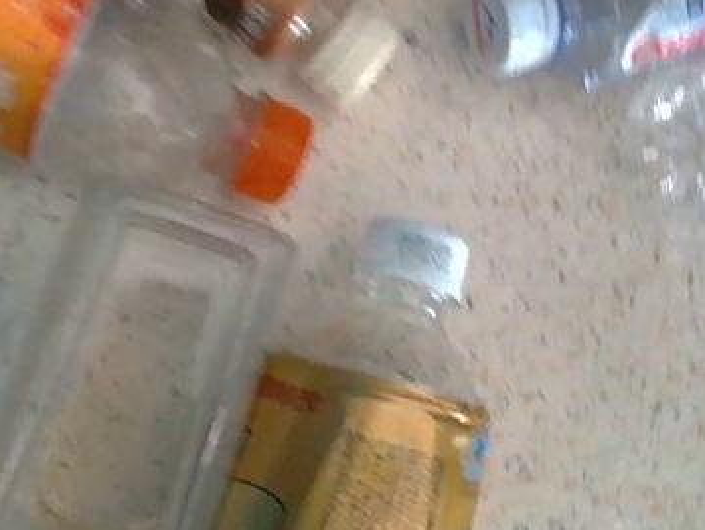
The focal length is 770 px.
Printed on a clear overhead transparency and flipped over, which side of the orange-label bottle at pixel (52, 70) would the gold-label bottle at pixel (356, 507) show up on, right or left? left
To drag the orange-label bottle at pixel (52, 70) toward the middle of the image, which side of it do you hold, right or left? right
